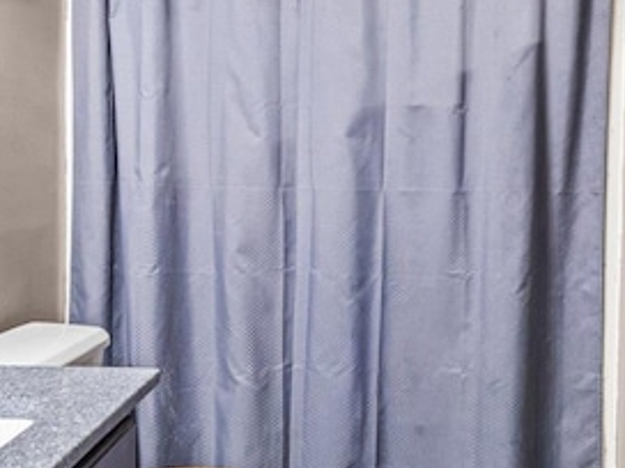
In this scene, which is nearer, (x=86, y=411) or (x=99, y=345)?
(x=86, y=411)

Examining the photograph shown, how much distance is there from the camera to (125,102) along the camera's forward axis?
179 cm

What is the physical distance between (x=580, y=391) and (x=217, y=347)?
0.94 metres

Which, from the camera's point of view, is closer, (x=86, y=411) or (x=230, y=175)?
(x=86, y=411)

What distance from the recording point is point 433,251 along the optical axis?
176 cm

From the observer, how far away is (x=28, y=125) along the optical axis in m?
1.65

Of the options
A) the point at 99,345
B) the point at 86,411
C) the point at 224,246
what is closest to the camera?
the point at 86,411

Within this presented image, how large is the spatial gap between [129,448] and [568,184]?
1258mm

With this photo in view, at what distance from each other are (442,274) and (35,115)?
1.07 meters

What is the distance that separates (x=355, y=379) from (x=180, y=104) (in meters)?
0.84

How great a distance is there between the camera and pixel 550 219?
1.74 metres

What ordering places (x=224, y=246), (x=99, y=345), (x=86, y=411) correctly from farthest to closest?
(x=224, y=246) > (x=99, y=345) > (x=86, y=411)

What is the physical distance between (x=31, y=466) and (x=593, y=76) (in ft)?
5.02

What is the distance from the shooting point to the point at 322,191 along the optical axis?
1.77 metres

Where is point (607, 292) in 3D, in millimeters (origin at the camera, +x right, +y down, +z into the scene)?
(768, 148, 1777)

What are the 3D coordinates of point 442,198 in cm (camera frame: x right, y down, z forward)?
(33, -9, 174)

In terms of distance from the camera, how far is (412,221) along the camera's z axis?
5.79 ft

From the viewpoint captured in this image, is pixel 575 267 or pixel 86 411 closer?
pixel 86 411

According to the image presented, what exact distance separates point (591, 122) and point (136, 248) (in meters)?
1.20

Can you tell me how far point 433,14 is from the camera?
169 cm

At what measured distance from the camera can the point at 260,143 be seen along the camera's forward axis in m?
1.78

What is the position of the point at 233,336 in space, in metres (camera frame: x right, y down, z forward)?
(-0.20, 0.26, 1.85)

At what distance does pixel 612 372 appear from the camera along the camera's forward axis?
1793 millimetres
